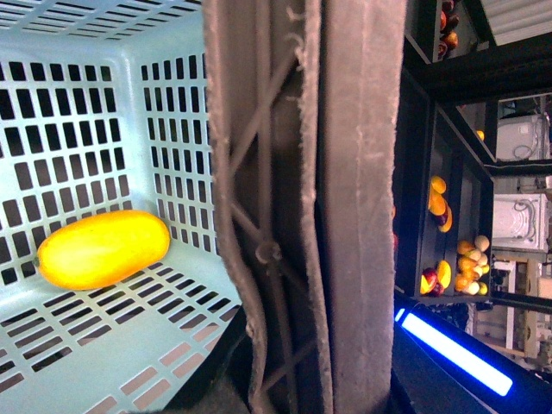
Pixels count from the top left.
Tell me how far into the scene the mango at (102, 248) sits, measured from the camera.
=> Depth: 11.1 inches.
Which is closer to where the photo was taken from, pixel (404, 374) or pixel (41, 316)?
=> Pixel (404, 374) is the nearer one.
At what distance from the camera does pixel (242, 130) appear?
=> Looks like 2.9 inches.
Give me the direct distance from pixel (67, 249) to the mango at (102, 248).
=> Estimated: 1.0 inches.
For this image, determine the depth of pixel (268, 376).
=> About 2.9 inches from the camera.
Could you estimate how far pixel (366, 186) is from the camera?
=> Around 2.8 inches.
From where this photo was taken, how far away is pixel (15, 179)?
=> About 10.5 inches from the camera.
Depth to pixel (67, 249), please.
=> I'd say 10.6 inches.
